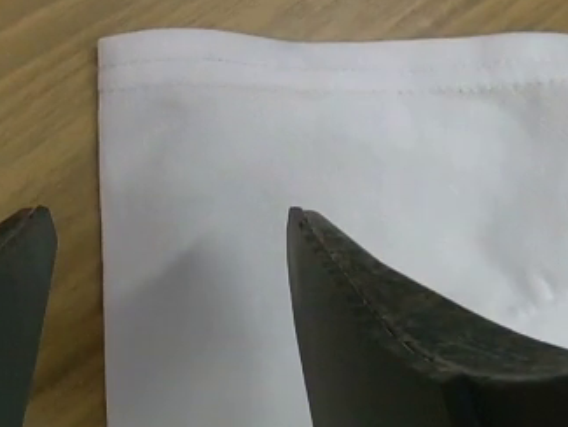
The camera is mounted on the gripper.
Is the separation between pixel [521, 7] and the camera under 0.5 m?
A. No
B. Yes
B
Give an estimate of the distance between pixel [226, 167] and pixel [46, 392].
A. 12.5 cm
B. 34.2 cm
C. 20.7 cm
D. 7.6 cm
D
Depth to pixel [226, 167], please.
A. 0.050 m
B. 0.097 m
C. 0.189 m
C
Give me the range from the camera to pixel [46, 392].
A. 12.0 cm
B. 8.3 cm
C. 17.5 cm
C
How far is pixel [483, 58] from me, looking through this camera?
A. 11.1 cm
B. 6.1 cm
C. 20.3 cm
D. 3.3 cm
C
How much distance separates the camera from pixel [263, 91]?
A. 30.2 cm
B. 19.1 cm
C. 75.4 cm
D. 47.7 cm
B
